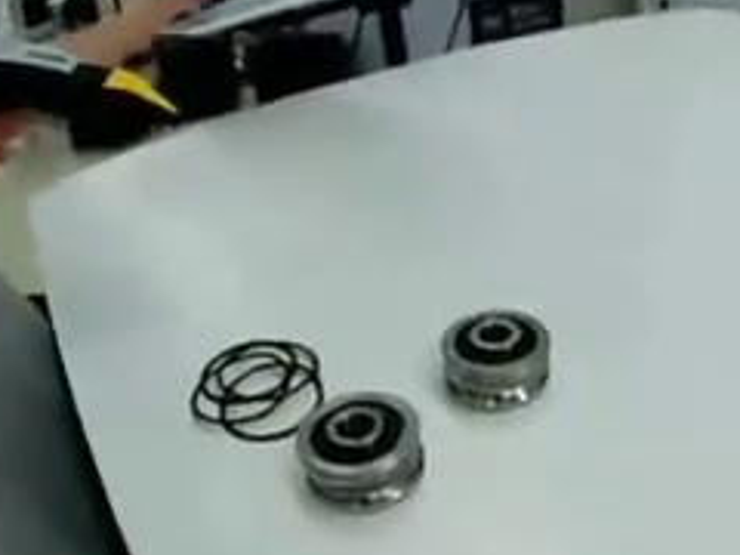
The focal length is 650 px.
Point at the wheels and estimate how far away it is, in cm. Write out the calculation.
Location: (362, 445)
Edge pixels: (300, 463), (421, 439)
Span in pixels = sqrt((421 - 300)^2 + (463 - 439)^2) = 123 px
True span: about 3.9 cm
Depth = focal length * true span / span in pixels = 650 * 3.9 / 123 = 20.6 cm
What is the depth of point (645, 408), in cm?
22.0
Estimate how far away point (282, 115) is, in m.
0.620
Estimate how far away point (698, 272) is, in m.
0.288
